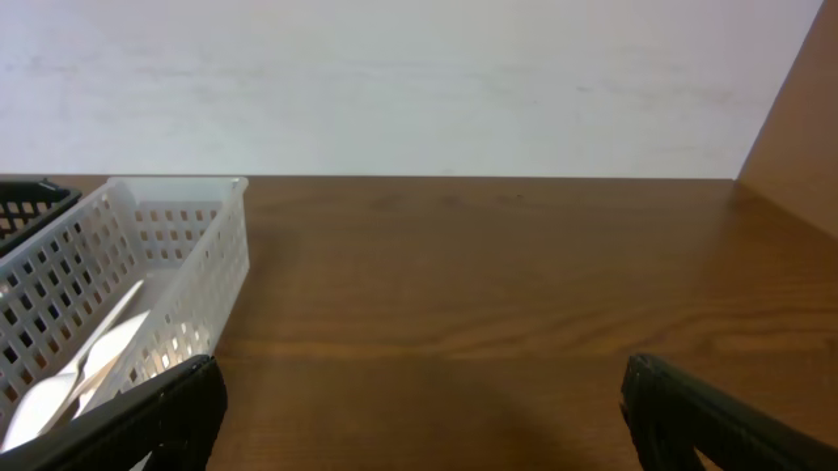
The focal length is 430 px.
To bring the jaws onto the white spoon at [42, 401] vertically in the wrist view, the gripper should travel 13.5 cm down.
Centering the tool tip on the white spoon at [42, 401] calls for a sideways translation of 23.5 cm left.
The white spoon at [42, 401] lies ahead of the gripper tips, along the gripper axis, by 12.4 cm.
